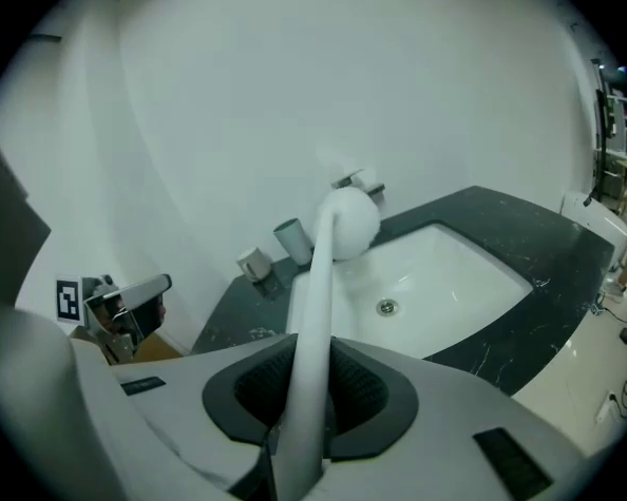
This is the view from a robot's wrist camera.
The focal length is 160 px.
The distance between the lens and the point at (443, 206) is 0.427 m.
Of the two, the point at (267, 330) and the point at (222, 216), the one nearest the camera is the point at (267, 330).
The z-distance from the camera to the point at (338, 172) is 0.455 m.
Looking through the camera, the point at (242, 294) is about 0.484 m away.
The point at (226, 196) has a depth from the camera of 0.476 m.
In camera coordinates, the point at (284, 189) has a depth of 0.476 m.
